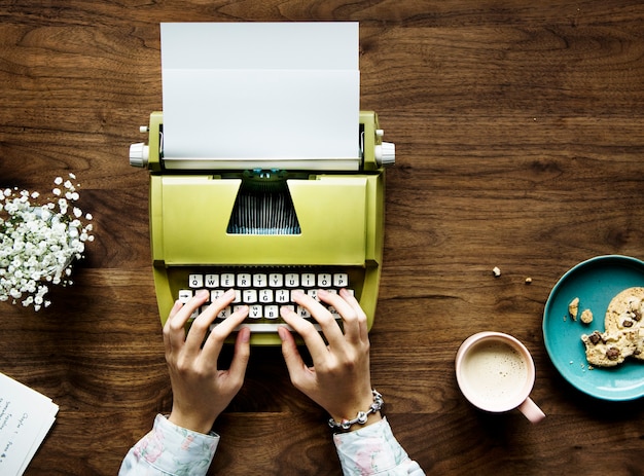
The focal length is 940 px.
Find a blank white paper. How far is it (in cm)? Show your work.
Location: (260, 90)
Opposite edges: (164, 90), (359, 90)
Size in pixels = 359 - 164 = 195 px
Real size: about 21.0 cm
Depth = focal length * real size / size in pixels = 940 * 21.0 / 195 = 101.2 cm
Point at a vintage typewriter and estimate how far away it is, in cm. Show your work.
Location: (265, 226)
Opposite edges: (150, 228), (383, 222)
Size in pixels = sqrt((383 - 150)^2 + (228 - 222)^2) = 233 px
Real size: about 25.7 cm
Depth = focal length * real size / size in pixels = 940 * 25.7 / 233 = 103.7 cm
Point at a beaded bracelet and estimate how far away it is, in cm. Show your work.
Location: (360, 413)
Opposite edges: (331, 427), (384, 400)
Size in pixels = sqrt((384 - 331)^2 + (427 - 400)^2) = 59 px
Real size: about 6.9 cm
Depth = focal length * real size / size in pixels = 940 * 6.9 / 59 = 109.9 cm
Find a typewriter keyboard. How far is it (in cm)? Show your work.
Location: (262, 294)
Opposite edges: (178, 296), (351, 290)
Size in pixels = sqrt((351 - 178)^2 + (296 - 290)^2) = 173 px
Real size: about 19.5 cm
Depth = focal length * real size / size in pixels = 940 * 19.5 / 173 = 106.0 cm
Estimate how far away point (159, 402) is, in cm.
115.3
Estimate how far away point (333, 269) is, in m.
1.066
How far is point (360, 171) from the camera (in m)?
1.045
